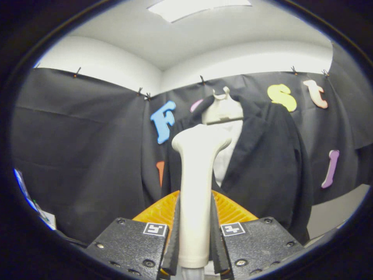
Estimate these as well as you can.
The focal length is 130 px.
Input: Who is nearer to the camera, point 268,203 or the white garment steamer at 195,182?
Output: The white garment steamer at 195,182.
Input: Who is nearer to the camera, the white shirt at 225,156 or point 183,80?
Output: The white shirt at 225,156.
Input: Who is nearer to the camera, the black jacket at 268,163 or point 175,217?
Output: Point 175,217.
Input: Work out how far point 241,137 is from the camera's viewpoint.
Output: Approximately 28.5cm.
